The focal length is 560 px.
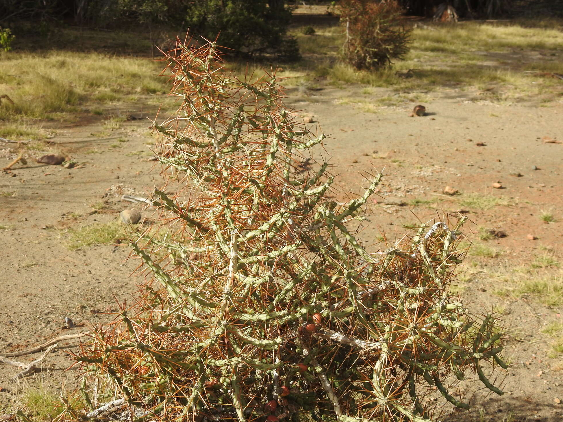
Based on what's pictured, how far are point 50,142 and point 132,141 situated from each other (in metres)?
0.97

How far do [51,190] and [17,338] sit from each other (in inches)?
105

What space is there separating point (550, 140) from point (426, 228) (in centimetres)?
426

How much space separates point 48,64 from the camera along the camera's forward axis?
1068 cm

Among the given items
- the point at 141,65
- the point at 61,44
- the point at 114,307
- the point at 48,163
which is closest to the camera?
the point at 114,307

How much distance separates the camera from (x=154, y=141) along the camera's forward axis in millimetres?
7314

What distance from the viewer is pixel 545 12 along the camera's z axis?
1011 inches

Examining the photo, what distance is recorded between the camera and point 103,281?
3.86 m

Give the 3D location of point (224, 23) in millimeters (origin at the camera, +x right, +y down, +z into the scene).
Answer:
(-1180, -3898, 11712)

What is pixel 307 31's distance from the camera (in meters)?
18.5

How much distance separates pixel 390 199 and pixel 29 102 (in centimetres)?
547

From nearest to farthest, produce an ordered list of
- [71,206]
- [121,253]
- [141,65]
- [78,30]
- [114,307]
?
[114,307] < [121,253] < [71,206] < [141,65] < [78,30]

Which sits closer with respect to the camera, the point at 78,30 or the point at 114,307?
the point at 114,307

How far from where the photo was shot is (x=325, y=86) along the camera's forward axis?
35.7 ft

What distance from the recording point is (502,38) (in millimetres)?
17728

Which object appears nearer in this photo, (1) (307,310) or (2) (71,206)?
(1) (307,310)

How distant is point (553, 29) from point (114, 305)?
21338mm

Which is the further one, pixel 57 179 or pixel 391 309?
pixel 57 179

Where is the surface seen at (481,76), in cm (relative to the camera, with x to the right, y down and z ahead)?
(416, -279, 1174)

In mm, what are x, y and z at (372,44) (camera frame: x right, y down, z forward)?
(1842, -3375, 11390)

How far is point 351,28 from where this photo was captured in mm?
11731

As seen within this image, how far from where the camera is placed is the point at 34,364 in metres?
2.61

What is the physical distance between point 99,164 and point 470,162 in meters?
4.33
